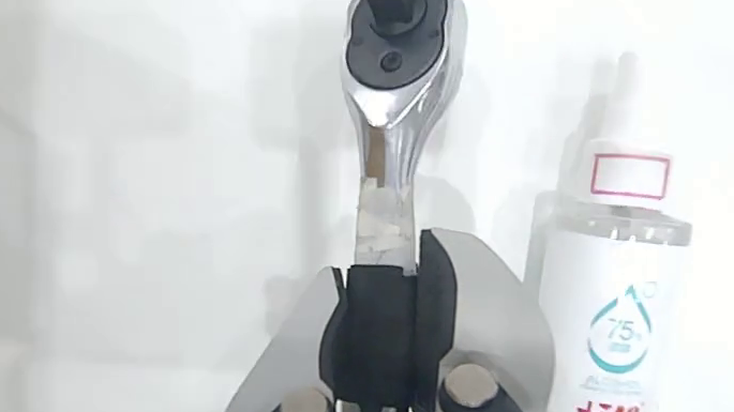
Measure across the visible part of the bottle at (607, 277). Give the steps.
True size ≈ 3.7 cm
Opposite edges: (542, 263), (678, 292)
Size in pixels = √((678 − 542)² + (292 − 263)²) = 139 px
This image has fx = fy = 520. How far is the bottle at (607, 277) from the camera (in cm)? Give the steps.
Depth = focal length × true size / size in pixels = 520 × 3.7 / 139 = 13.8 cm
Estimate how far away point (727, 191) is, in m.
0.168
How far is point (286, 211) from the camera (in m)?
0.178
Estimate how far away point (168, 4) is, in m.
0.170
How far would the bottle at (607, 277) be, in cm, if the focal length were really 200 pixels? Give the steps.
Depth = focal length × true size / size in pixels = 200 × 3.7 / 139 = 5.3 cm
